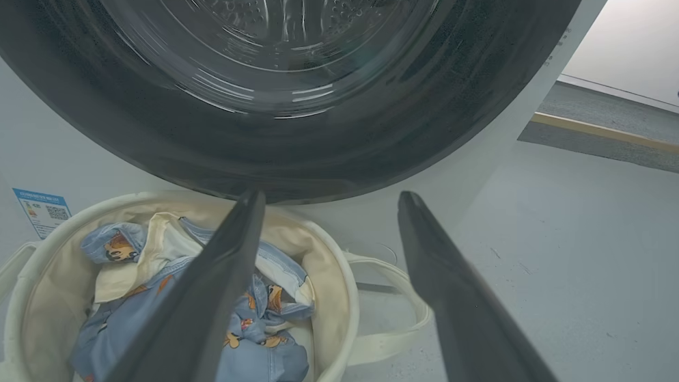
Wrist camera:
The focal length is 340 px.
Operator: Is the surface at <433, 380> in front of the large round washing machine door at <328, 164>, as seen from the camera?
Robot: Nope.
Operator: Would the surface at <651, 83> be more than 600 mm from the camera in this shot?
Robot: Yep.
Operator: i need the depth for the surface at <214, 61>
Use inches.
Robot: 13.1 in.
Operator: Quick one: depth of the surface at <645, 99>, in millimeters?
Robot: 1409 mm.
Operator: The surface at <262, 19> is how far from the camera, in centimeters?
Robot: 32.2 cm.
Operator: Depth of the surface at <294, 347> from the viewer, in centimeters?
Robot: 34.7 cm.
